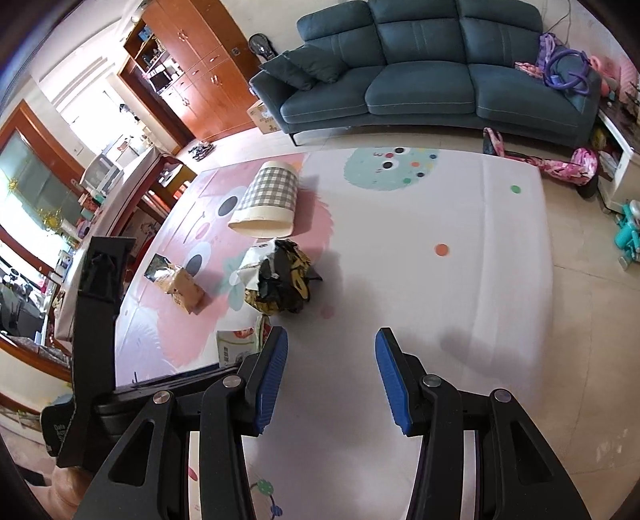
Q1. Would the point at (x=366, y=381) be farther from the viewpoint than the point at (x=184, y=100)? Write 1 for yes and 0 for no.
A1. 0

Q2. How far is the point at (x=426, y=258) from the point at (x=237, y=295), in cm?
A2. 20.4 centimeters

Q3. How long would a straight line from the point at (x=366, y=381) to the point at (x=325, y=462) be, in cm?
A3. 7.8 centimeters

